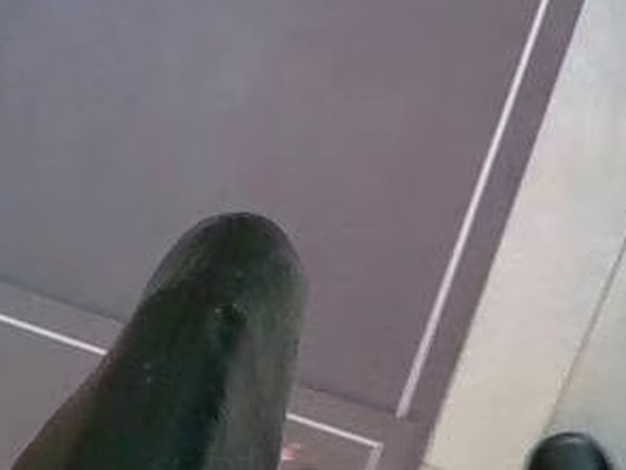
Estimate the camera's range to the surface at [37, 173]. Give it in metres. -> 0.667 m
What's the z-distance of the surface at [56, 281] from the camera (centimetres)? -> 66.4 cm
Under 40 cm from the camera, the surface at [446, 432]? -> no
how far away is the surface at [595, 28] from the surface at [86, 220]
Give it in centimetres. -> 39.8 cm
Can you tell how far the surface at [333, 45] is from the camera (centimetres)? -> 63.5 cm
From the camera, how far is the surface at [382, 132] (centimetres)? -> 63.1 cm
